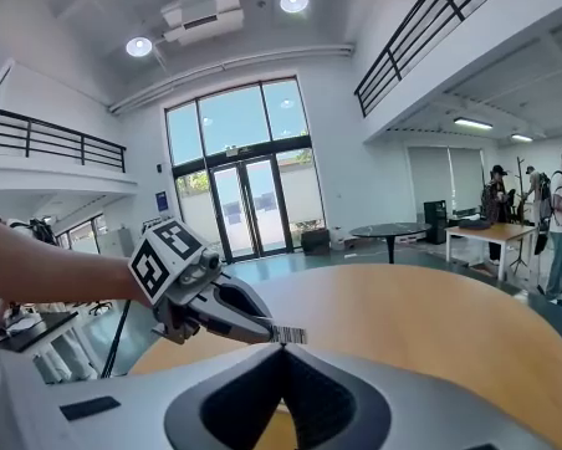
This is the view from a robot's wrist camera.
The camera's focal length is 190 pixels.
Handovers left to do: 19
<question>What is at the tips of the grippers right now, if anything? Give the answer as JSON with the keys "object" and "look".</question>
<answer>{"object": "small thin card-like piece", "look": "pale with dark barcode-like stripes"}</answer>
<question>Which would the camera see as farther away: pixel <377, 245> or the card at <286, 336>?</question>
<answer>pixel <377, 245></answer>
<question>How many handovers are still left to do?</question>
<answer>19 handovers left</answer>
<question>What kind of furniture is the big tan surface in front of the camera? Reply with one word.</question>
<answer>Table</answer>
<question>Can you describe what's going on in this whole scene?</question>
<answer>This is a bright, high-ceilinged indoor space with tall glass doors at the back and railed upper levels on both sides. In the foreground, an arm reaches in with a second gripper that has black-and-white square markers on it, above a tan table. A few people are standing near another table on the right.</answer>
